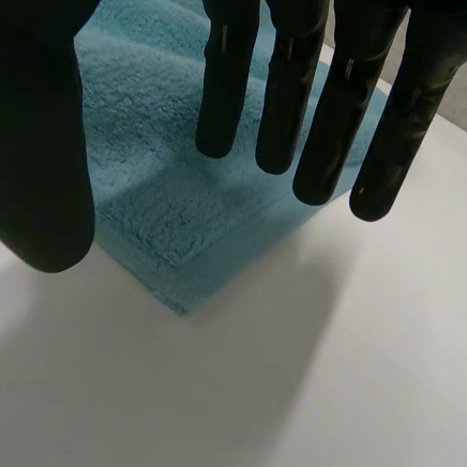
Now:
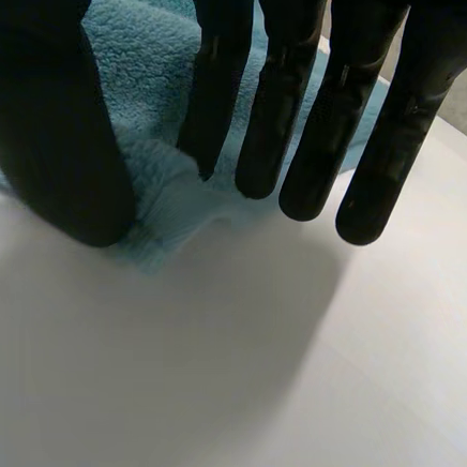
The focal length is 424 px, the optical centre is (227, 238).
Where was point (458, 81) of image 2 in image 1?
[458, 79]
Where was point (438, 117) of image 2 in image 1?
[439, 114]
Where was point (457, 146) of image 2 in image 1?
[458, 143]
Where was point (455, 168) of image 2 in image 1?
[456, 165]
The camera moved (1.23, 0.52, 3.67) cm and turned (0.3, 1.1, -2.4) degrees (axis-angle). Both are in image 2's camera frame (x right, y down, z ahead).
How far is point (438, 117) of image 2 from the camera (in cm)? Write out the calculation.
In image 1: (439, 114)
Lens distortion: small
With the camera's turn undone = (439, 114) rotated by (-0.3, -1.1, 2.4) degrees = (434, 126)
Shift in y = 126 − 117 = 9 px, too small to triangulate
Depth by eye ≈ 56.3 cm
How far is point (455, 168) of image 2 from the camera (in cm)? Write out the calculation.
In image 1: (456, 165)
Lens distortion: small
With the camera's turn undone = (456, 165) rotated by (-0.3, -1.1, 2.4) degrees = (448, 177)
Shift in y = 177 − 168 = 9 px, too small to triangulate
Depth by eye ≈ 45.1 cm
